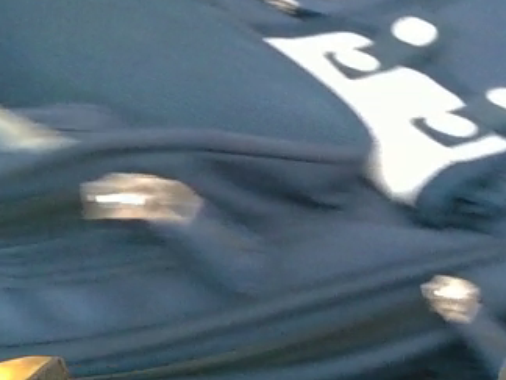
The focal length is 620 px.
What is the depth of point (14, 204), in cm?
12.5
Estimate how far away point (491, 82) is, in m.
0.270
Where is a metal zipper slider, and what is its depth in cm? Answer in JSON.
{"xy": [122, 194], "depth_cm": 13.5}
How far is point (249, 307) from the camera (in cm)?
14.8
